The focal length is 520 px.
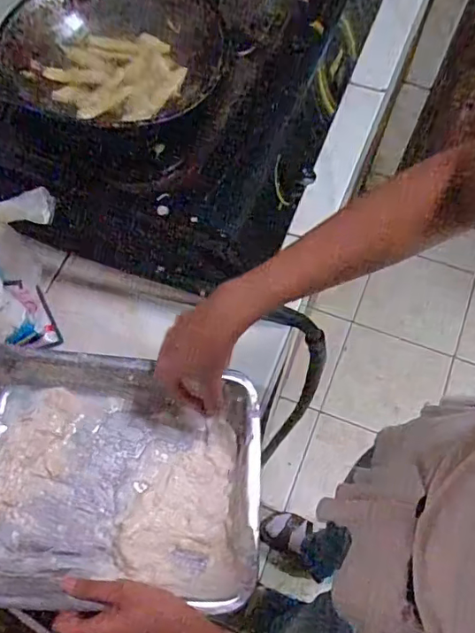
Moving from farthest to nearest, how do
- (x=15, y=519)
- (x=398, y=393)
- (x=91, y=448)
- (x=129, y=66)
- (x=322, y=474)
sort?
(x=398, y=393) → (x=322, y=474) → (x=129, y=66) → (x=91, y=448) → (x=15, y=519)

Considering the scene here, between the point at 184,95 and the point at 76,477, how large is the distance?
42.4cm

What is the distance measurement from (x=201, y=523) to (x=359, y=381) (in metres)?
1.019

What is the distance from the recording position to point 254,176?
62.9 centimetres

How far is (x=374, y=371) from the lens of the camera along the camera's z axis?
57.84 inches

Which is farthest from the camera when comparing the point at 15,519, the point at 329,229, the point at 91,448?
the point at 91,448

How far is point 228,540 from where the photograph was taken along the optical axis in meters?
0.499

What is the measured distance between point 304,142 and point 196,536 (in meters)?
0.493

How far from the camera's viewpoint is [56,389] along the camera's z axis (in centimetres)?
53.8

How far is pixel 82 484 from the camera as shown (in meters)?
0.509

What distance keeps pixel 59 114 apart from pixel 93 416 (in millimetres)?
322

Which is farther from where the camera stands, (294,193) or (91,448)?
(294,193)

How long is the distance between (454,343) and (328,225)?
1.188 meters

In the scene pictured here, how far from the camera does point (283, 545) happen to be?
119.8cm

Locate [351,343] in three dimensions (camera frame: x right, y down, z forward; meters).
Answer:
(0.318, 0.084, 1.501)

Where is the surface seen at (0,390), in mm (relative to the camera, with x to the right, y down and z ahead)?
(-242, 77, 515)

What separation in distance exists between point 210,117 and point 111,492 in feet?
1.373

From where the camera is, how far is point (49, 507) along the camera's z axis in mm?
491

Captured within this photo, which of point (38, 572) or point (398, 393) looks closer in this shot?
point (38, 572)

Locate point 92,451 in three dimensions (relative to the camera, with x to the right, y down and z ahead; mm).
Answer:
(-153, 143, 527)

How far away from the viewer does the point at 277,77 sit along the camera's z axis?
2.309 ft

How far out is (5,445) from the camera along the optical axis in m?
0.500

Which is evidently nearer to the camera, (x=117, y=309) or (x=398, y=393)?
(x=117, y=309)
